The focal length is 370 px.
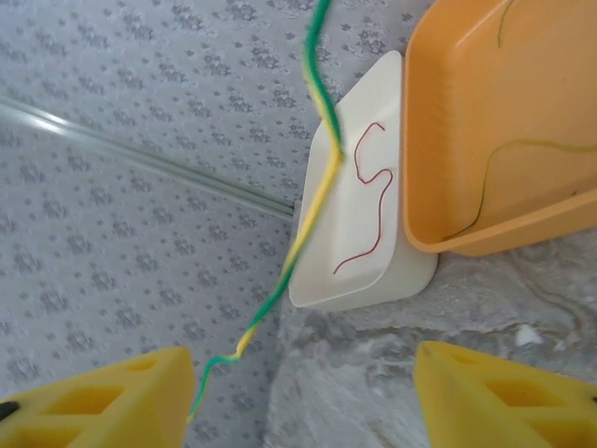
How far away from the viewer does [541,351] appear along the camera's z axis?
0.960ft

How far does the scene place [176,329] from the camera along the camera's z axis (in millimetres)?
731

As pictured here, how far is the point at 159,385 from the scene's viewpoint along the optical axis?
0.075 meters

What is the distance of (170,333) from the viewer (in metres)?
0.722

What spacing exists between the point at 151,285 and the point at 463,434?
75.6 cm

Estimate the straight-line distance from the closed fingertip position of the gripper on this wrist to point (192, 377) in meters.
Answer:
0.030

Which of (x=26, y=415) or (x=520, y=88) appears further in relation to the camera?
(x=520, y=88)

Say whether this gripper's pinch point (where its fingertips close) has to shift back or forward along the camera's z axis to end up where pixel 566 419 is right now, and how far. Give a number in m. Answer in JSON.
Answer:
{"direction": "back", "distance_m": 0.035}

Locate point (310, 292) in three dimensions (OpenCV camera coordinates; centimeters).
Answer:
(1.7, 11.0, 58.9)

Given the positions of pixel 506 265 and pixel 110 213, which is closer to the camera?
pixel 506 265

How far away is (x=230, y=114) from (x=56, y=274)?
0.444m

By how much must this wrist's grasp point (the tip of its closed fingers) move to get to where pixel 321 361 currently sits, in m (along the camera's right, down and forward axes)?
(0.033, 0.184, 0.488)

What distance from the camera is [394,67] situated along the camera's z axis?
54.7 centimetres

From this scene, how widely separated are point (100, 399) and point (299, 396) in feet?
1.931

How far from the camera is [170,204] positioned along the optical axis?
0.830 meters

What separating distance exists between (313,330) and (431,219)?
1.062 feet

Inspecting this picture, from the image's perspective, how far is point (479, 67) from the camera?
45.4cm

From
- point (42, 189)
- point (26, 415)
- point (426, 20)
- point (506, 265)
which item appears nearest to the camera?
point (26, 415)

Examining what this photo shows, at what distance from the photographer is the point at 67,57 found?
634 millimetres

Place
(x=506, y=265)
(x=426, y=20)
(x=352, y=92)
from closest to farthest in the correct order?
(x=506, y=265)
(x=426, y=20)
(x=352, y=92)

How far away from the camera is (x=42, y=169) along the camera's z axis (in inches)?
28.76

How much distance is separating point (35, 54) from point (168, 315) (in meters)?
0.531

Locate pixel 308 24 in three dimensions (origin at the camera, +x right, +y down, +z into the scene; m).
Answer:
(0.013, -0.298, 0.540)

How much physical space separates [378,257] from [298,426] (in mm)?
304

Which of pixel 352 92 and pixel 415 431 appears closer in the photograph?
pixel 415 431

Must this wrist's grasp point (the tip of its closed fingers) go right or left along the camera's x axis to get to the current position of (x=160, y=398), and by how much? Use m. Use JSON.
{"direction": "left", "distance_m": 0.030}

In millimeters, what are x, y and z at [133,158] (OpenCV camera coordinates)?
(-376, -150, 822)
